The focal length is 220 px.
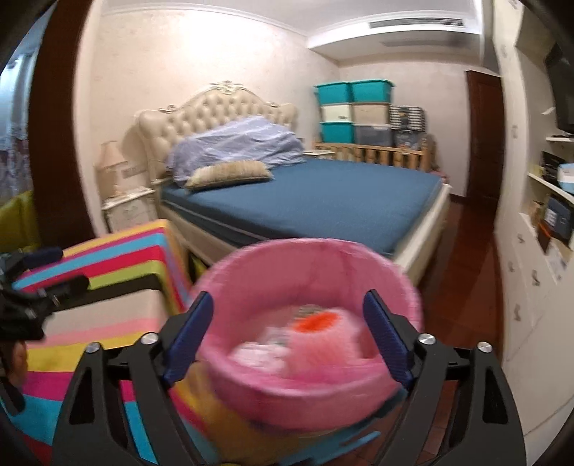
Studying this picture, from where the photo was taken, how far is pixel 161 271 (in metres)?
0.312

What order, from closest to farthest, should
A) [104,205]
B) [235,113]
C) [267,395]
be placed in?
[267,395] → [104,205] → [235,113]

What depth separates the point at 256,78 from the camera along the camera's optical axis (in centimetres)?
226.1

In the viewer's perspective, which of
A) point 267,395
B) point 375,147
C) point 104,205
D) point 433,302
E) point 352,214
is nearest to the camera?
point 267,395

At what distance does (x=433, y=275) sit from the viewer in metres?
1.301

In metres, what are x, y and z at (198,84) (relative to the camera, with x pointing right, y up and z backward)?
(-0.964, 1.646, -1.810)

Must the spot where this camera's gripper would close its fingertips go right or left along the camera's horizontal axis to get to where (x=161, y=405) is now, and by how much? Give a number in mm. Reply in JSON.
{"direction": "left", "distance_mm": 36}

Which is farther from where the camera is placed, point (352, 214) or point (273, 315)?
point (352, 214)

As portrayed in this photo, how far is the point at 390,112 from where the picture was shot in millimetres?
2344

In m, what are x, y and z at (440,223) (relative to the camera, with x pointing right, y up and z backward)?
(0.947, 0.087, -1.147)

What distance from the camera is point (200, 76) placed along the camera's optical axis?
5.864 feet

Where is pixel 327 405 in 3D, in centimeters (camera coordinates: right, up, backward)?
(2.6, -11.3, -11.5)

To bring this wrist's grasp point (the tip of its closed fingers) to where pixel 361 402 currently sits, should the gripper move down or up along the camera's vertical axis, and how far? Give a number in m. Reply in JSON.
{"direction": "down", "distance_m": 0.080}

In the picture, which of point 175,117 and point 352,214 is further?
point 175,117

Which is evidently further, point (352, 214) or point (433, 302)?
point (433, 302)

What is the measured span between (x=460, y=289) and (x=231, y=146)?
2.063 metres

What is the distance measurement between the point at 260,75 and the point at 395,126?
1.865 m

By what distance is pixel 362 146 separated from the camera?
278.6cm

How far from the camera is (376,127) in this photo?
2558mm

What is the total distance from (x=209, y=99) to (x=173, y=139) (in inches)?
23.09

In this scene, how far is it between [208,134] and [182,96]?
0.721 meters

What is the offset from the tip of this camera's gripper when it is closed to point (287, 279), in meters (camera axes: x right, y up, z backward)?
(-0.003, -0.027, -0.193)

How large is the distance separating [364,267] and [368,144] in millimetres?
2998

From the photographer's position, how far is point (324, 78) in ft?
10.057

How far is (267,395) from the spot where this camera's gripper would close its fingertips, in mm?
71

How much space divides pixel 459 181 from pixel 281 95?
298.5 cm

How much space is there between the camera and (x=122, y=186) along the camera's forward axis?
160.5cm
